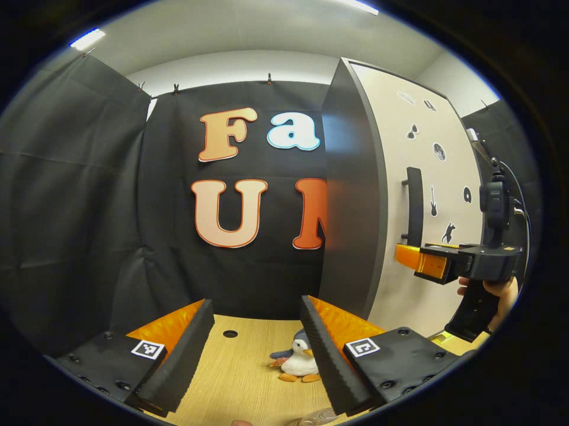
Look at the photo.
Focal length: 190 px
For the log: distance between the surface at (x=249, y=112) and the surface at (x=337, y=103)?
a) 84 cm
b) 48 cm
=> b
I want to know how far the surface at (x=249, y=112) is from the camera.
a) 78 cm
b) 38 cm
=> a
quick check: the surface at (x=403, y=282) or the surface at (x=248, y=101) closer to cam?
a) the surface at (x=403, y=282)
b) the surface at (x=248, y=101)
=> a
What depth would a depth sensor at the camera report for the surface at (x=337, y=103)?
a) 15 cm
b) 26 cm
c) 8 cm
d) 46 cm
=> d
